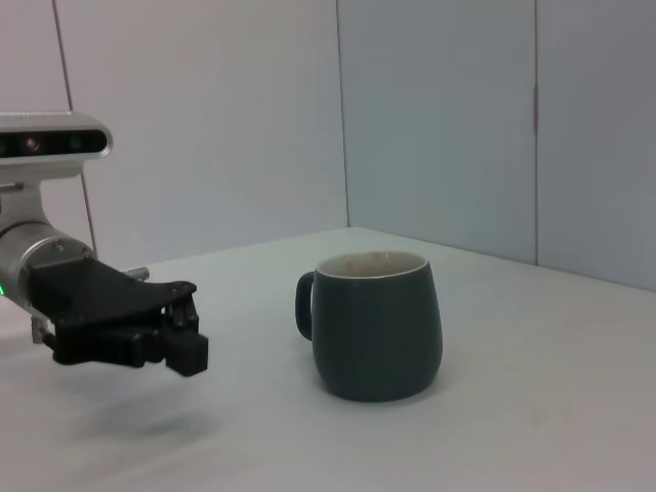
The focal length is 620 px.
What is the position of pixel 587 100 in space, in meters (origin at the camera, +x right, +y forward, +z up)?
(0.256, 0.635, 0.149)

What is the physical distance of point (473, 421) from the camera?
39.4 centimetres

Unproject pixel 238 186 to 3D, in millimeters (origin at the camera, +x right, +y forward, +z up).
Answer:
(-145, 933, 93)

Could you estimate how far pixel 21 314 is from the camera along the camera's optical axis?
69.6 centimetres

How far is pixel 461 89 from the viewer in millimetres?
778

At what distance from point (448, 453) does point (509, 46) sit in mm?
504

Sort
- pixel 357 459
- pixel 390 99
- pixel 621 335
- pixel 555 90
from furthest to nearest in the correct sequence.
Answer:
pixel 390 99
pixel 555 90
pixel 621 335
pixel 357 459

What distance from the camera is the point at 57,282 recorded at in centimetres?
38.2

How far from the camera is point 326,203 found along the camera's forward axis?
1.02 m

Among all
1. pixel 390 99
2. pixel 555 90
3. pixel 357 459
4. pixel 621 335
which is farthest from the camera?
pixel 390 99

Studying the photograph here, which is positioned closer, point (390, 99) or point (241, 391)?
point (241, 391)

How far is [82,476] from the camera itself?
0.36 m

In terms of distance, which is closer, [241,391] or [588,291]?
[241,391]

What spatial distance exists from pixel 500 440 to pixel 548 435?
2.9cm

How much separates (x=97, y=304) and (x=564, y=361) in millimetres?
335

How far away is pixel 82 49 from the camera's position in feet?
2.58

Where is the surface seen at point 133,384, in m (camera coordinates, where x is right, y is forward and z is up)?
(-0.156, 0.486, -0.107)

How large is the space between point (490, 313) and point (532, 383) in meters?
0.15

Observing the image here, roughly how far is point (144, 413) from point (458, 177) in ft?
1.71

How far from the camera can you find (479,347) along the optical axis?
51.0cm

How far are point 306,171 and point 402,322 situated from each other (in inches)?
23.63

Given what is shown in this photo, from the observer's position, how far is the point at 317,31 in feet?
3.11

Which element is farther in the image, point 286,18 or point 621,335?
point 286,18
